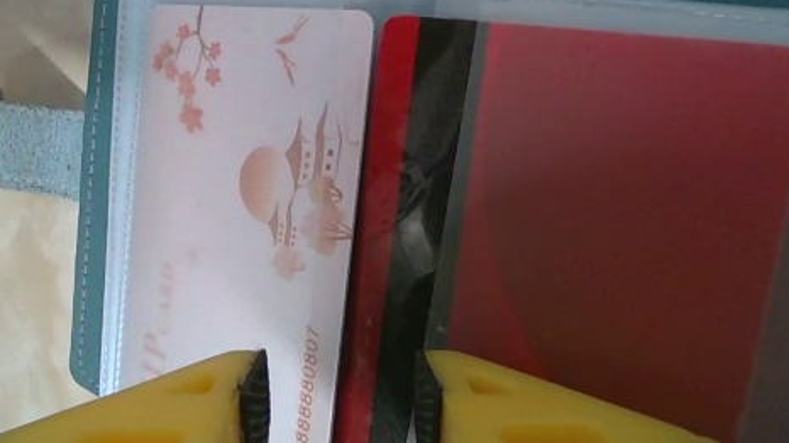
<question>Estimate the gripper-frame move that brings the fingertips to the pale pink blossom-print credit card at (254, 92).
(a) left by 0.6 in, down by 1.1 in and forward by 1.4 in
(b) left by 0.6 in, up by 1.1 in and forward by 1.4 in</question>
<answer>b</answer>
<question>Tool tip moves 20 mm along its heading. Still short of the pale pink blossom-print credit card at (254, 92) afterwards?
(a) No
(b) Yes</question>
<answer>b</answer>
